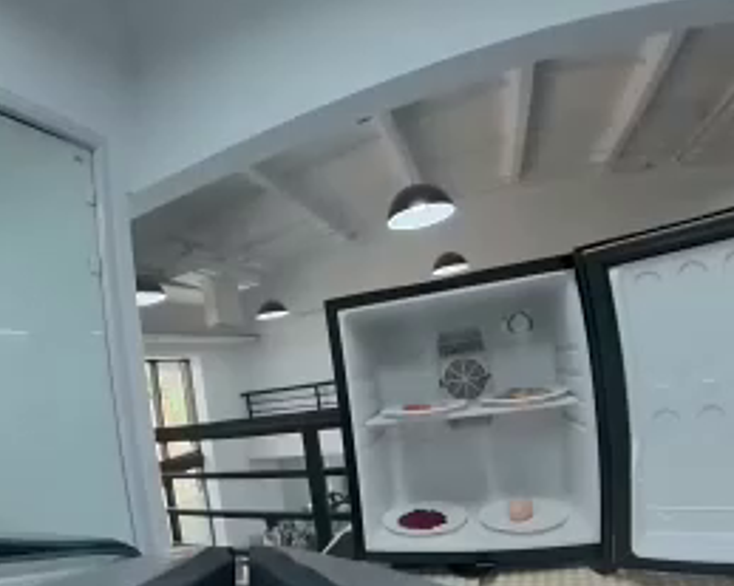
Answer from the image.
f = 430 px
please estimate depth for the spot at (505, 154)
5.06 meters.
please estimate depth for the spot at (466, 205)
5.38 meters.
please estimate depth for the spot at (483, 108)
4.34 meters.
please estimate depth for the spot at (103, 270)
1.63 meters.
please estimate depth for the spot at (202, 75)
1.90 meters.
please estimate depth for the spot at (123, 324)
1.63 meters.
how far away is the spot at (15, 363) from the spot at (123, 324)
0.54 meters.
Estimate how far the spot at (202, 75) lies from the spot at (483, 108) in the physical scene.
3.21 meters.
